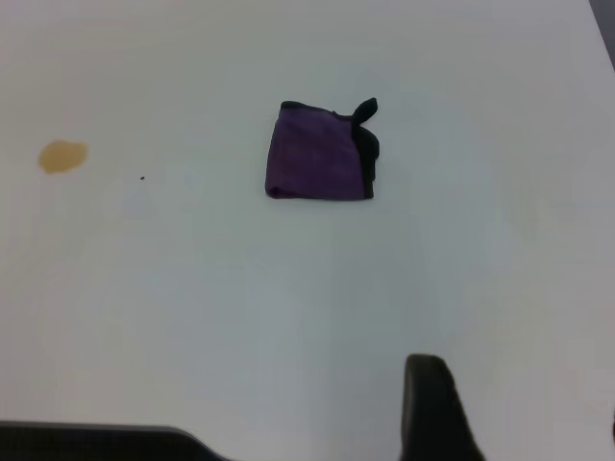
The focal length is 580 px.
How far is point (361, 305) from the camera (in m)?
0.529
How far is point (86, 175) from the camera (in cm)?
60.6
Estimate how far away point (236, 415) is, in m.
0.474
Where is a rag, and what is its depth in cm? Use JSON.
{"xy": [316, 155], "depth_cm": 60.0}
